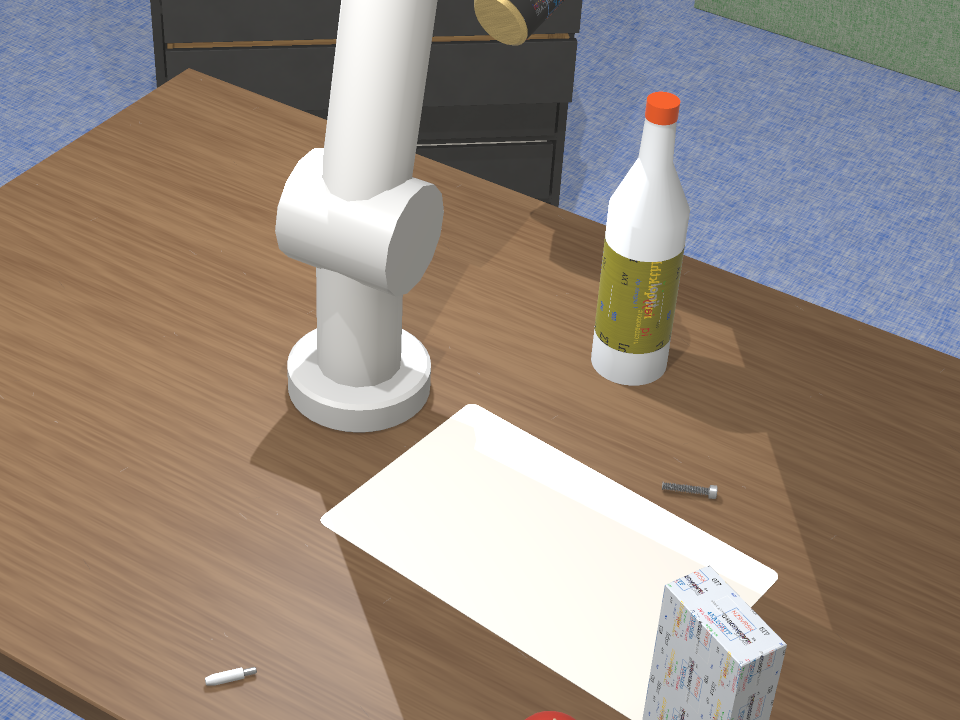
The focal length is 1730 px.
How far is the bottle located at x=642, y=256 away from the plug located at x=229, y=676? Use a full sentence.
The 3D distance between the bottle located at x=642, y=256 and the plug located at x=229, y=676 comes to 0.54 m.
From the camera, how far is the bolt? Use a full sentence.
The bolt is at a depth of 1.59 m.
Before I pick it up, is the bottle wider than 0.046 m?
Yep
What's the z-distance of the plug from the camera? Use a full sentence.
The depth at the plug is 1.39 m.
